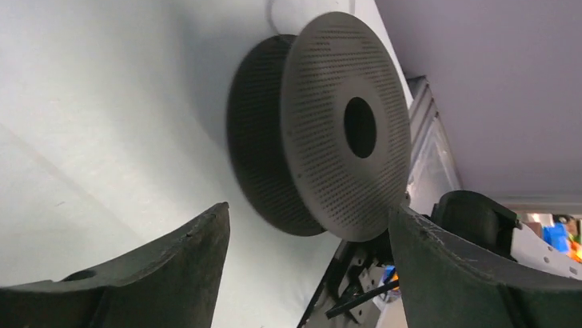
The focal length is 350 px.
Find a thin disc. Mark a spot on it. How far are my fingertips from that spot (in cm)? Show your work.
Where the fingertips would meet: at (308, 211), depth ≈ 14.9 cm
Thin disc: at (346, 141), depth ≈ 28.7 cm
Forward = object depth - fingertip depth = 28.7 - 14.9 = 13.8 cm
Right of the fingertips ≈ 3.0 cm
Down from the fingertips ≈ -4.1 cm
Distance = sqrt(forward^2 + right^2 + down^2) = sqrt(13.8^2 + 3.0^2 + (-4.1)^2) = 14.7 cm
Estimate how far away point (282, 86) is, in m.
0.232
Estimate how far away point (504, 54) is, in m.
0.517
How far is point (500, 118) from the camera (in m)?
0.590
